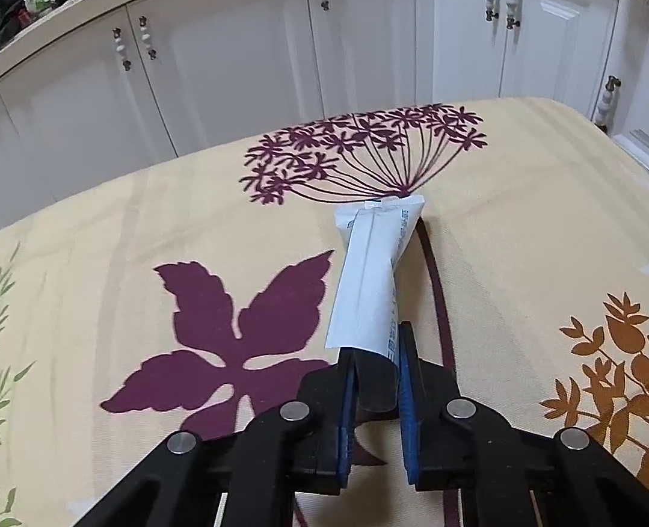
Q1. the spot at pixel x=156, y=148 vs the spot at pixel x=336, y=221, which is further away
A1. The more distant is the spot at pixel x=156, y=148.

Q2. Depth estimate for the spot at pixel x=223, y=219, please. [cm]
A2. Around 20.6 centimeters.

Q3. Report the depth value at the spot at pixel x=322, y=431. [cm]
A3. The camera is 7.4 centimeters from the spot at pixel x=322, y=431.

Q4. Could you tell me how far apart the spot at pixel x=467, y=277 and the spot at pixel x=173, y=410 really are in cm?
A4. 14.0 centimeters or so.

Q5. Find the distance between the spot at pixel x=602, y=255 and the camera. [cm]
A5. The camera is 14.6 centimeters from the spot at pixel x=602, y=255.

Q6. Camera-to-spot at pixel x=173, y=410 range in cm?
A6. It's about 13.7 centimeters away.

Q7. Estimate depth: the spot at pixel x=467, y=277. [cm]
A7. Approximately 15.6 centimeters.

